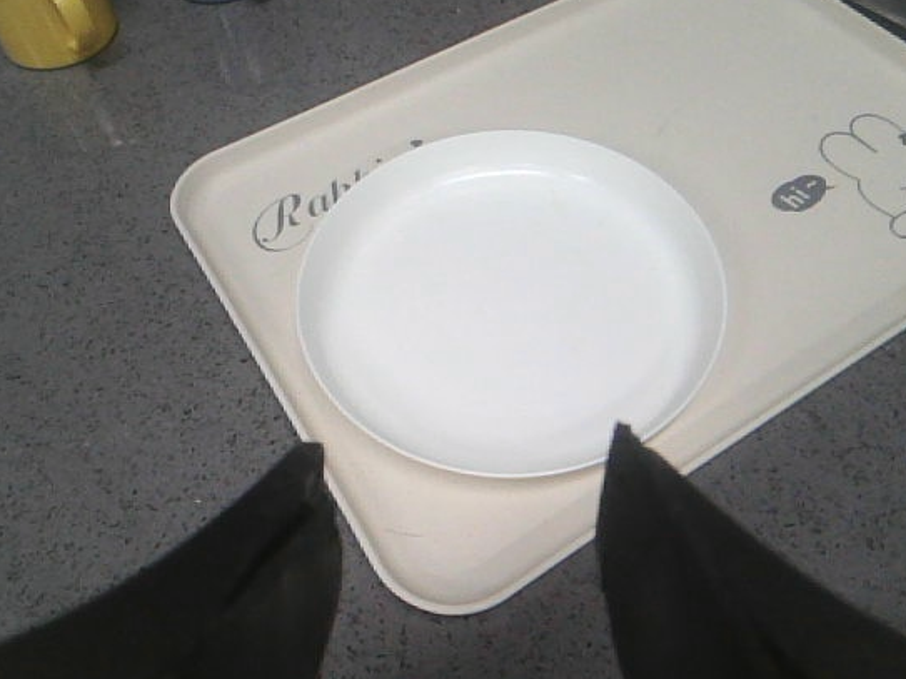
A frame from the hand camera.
Q1. Pushed sideways the short way to the frame's border, which border does the tray seen at x=838, y=162 hit, left or right? Format: JSON
A1. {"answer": "right"}

Q2. Left or right: which direction should I push the tray seen at x=838, y=162 to widen its gap from the photo's centre line? Format: JSON
A2. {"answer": "right"}

